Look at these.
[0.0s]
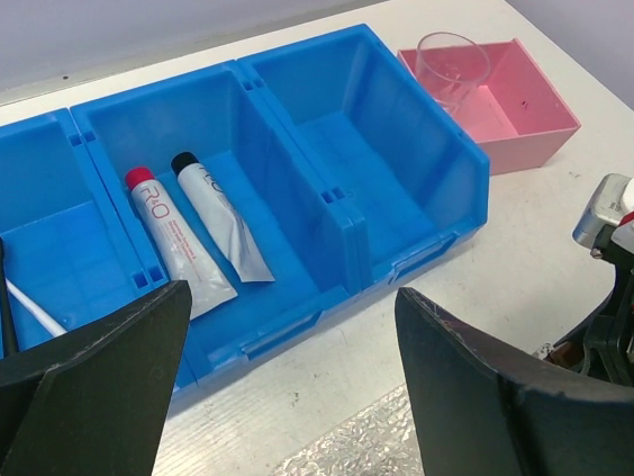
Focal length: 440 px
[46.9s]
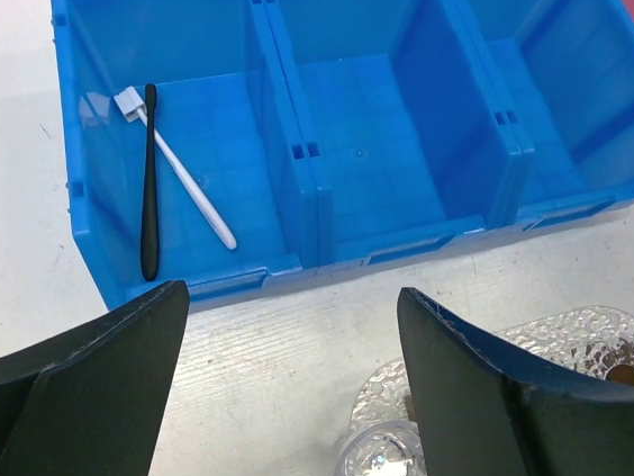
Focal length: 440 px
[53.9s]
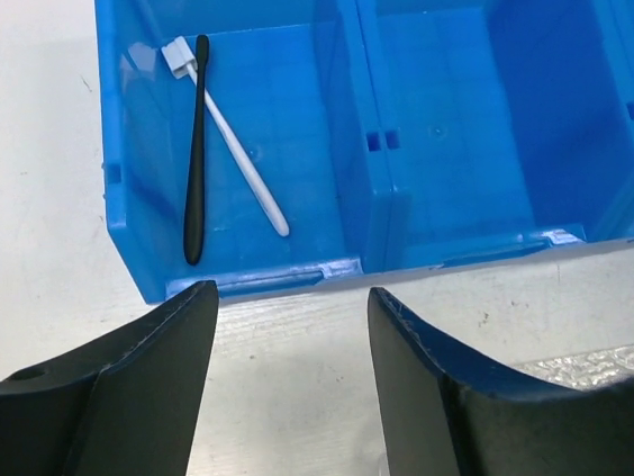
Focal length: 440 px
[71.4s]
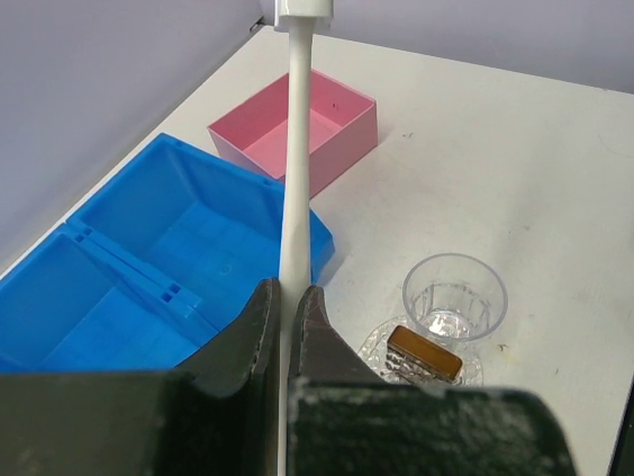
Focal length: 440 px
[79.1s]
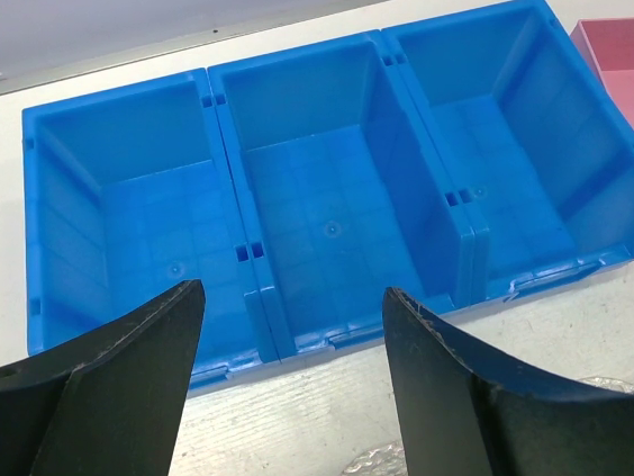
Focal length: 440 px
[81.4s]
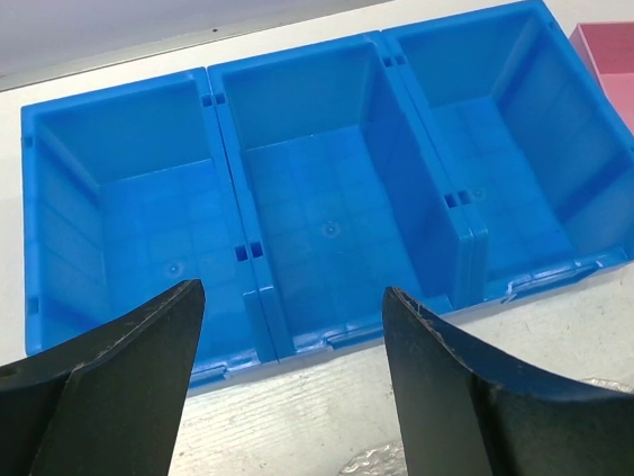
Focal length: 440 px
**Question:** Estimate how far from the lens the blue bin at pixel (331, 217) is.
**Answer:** 0.431 metres

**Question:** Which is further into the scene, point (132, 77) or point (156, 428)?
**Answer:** point (132, 77)

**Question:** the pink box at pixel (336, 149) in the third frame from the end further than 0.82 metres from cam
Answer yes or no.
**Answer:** no

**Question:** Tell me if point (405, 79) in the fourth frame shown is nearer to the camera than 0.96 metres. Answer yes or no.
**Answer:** yes

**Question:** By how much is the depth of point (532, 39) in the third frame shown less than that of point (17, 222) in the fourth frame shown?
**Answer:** 0.294 metres

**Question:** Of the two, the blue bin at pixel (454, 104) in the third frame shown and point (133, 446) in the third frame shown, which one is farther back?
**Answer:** the blue bin at pixel (454, 104) in the third frame shown

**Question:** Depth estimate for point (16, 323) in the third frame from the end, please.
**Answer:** 0.445 metres

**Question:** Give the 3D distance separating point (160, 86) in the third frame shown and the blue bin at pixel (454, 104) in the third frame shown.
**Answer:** 0.237 metres

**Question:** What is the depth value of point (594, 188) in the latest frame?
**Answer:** 0.375 metres

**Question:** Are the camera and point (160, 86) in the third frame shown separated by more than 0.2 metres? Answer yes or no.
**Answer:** yes

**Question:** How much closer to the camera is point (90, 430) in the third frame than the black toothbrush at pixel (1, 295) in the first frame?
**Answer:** 0.296 metres

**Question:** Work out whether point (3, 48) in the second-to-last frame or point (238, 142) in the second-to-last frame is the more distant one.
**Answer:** point (3, 48) in the second-to-last frame

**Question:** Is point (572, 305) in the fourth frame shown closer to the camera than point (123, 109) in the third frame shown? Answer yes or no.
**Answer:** no

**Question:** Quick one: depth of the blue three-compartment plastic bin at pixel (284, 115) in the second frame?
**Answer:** 0.301 metres

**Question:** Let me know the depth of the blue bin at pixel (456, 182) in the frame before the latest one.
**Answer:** 0.320 metres

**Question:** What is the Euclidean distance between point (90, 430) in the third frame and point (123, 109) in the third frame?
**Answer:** 0.219 metres

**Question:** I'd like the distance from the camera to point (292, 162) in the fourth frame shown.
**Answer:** 0.139 metres

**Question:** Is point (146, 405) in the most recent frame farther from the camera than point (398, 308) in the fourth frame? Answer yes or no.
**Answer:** no

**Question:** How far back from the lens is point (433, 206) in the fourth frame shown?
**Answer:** 0.539 metres

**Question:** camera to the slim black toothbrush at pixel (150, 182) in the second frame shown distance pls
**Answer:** 0.382 metres

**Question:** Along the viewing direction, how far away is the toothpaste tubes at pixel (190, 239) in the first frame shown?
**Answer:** 0.405 metres

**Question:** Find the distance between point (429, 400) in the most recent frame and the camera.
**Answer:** 0.092 metres

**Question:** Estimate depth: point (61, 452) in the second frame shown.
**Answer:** 0.073 metres

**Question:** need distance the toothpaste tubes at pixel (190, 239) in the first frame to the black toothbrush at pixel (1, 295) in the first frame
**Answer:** 0.162 metres

